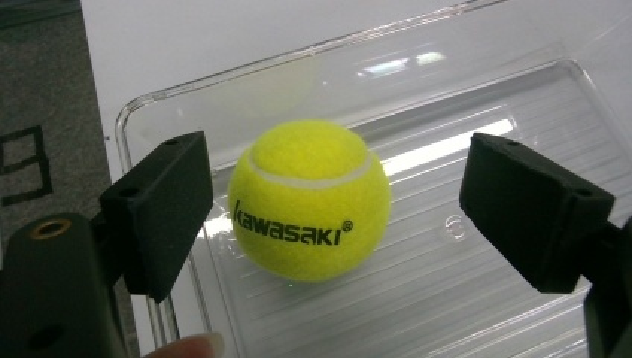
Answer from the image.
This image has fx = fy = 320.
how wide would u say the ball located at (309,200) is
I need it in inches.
Best guess: 2.5 in.
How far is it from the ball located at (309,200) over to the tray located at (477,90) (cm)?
Roughly 14.9 cm in a straight line.
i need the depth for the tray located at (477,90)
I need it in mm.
About 200 mm from the camera.
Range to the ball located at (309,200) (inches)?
It's about 4.4 in away.
